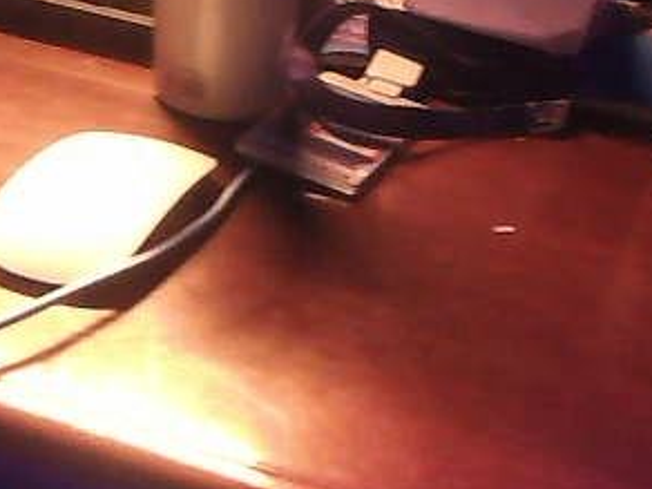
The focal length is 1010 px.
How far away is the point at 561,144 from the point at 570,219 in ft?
0.25

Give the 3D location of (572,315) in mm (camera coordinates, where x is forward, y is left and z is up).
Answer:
(370, -90, -26)

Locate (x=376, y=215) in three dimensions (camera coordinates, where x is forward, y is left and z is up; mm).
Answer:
(421, -21, 12)

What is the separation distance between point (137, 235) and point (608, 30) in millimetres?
360

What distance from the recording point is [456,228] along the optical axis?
0.42 meters

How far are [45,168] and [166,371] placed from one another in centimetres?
11.1

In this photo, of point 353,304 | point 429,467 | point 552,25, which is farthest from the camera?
point 552,25

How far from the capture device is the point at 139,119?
47.7 cm

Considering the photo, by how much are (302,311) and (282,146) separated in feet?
0.39

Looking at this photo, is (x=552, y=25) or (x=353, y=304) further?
(x=552, y=25)

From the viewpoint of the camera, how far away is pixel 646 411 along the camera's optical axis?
1.070 ft

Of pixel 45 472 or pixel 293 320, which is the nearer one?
pixel 45 472

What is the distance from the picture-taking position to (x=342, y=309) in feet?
1.18

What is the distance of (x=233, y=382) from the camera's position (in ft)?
1.04

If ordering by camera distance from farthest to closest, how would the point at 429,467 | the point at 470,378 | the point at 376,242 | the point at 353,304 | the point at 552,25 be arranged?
the point at 552,25 → the point at 376,242 → the point at 353,304 → the point at 470,378 → the point at 429,467

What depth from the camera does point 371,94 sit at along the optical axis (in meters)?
0.51

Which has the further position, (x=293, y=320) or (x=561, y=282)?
(x=561, y=282)

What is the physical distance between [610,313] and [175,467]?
0.581 ft

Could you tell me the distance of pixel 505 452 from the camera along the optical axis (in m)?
0.30

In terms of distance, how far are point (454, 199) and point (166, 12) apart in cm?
15.4

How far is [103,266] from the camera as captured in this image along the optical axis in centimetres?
35.0

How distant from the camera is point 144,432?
0.29m

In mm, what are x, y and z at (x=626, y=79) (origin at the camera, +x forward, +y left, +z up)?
(560, -161, 88)
